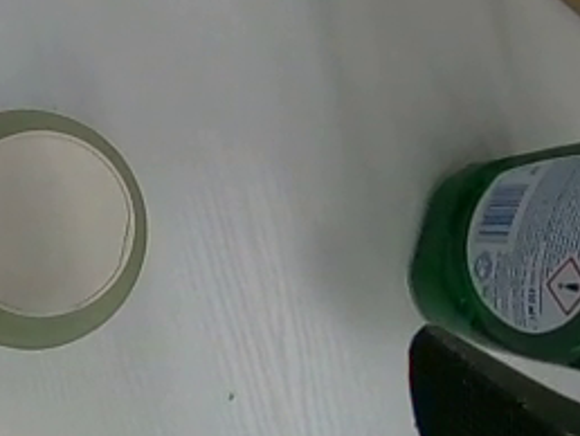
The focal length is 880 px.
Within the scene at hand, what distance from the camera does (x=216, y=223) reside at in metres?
0.394

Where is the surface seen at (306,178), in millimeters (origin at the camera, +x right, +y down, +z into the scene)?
(7, -18, 412)

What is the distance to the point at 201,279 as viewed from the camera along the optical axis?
0.389m

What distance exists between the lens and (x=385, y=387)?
422 millimetres

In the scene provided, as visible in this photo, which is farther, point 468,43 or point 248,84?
point 468,43

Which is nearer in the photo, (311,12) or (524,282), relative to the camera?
(524,282)

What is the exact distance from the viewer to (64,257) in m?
0.215

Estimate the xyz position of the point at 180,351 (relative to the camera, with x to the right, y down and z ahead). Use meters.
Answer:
(-0.048, 0.059, 0.383)

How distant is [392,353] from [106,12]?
0.672ft

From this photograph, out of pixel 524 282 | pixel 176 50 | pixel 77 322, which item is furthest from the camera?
pixel 176 50

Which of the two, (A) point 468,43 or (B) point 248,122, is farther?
(A) point 468,43

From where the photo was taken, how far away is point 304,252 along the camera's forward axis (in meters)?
0.410

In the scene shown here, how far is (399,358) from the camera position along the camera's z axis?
426 millimetres

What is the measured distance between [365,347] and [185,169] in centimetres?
11.9

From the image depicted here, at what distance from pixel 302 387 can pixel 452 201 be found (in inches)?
4.29

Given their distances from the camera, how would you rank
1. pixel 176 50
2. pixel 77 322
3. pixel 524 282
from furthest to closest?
pixel 176 50 → pixel 524 282 → pixel 77 322

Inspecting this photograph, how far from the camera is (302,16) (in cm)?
41.6

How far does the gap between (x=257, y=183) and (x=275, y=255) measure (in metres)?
0.034

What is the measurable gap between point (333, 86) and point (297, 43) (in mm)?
26

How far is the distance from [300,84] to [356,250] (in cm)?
8.2

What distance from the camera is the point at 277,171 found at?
1.334 ft

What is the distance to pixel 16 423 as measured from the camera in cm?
35.3

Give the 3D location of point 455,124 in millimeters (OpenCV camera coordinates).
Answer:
(78, -45, 445)
